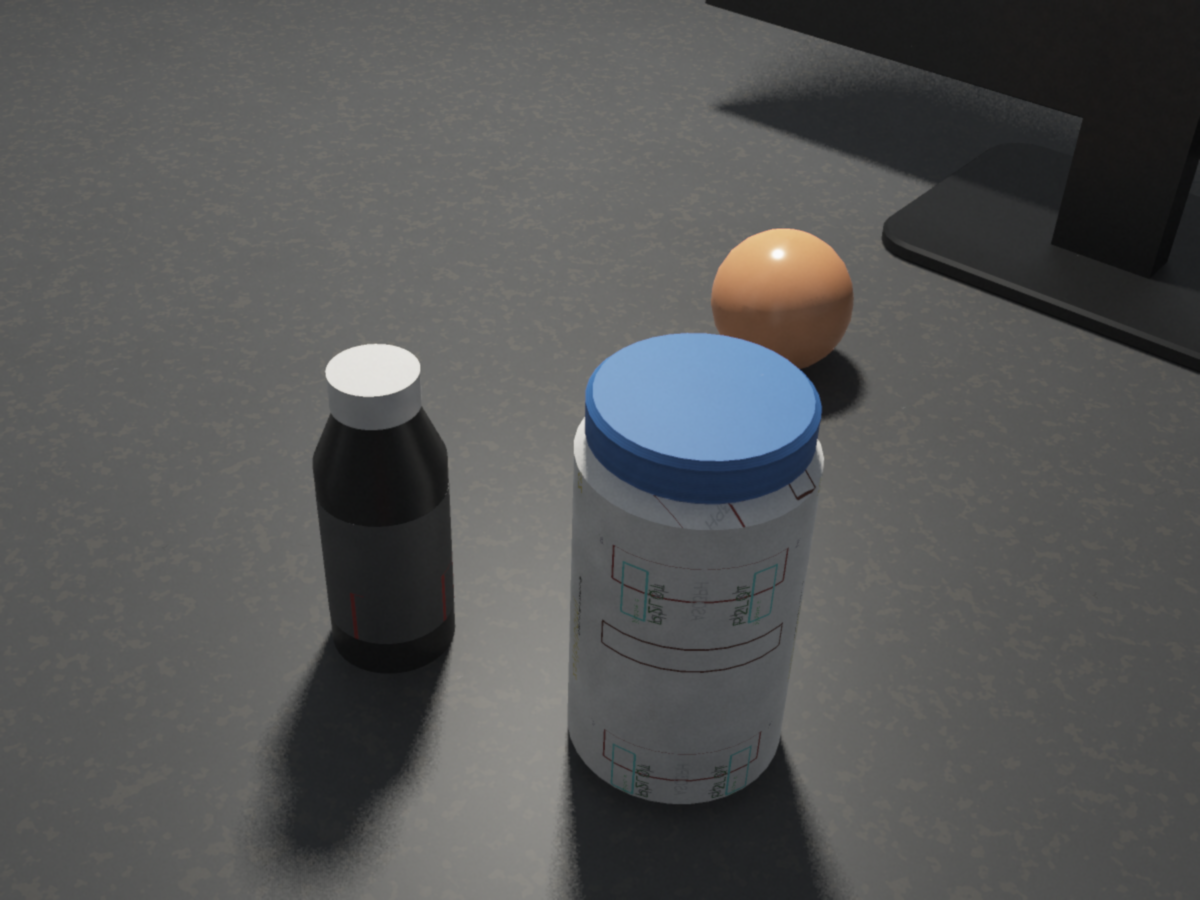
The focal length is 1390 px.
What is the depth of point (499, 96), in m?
0.909
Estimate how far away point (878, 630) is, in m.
0.522
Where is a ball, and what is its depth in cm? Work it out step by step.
Position in the image: (784, 295)
Endpoints: (721, 265), (849, 321)
Size in pixels = √((849 - 721)² + (321 - 265)²) = 140 px
Real size ≈ 6.3 cm
Distance from the camera = focal length × real size / size in pixels = 1390 × 6.3 / 140 = 62.5 cm
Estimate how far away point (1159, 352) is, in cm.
67.7
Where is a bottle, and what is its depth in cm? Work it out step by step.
Position in the image: (384, 514)
Endpoints: (318, 515), (449, 501)
Size in pixels = √((449 - 318)² + (515 - 501)²) = 132 px
Real size ≈ 4.3 cm
Distance from the camera = focal length × real size / size in pixels = 1390 × 4.3 / 132 = 45.3 cm
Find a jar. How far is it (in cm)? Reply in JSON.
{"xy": [689, 562], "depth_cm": 38.5}
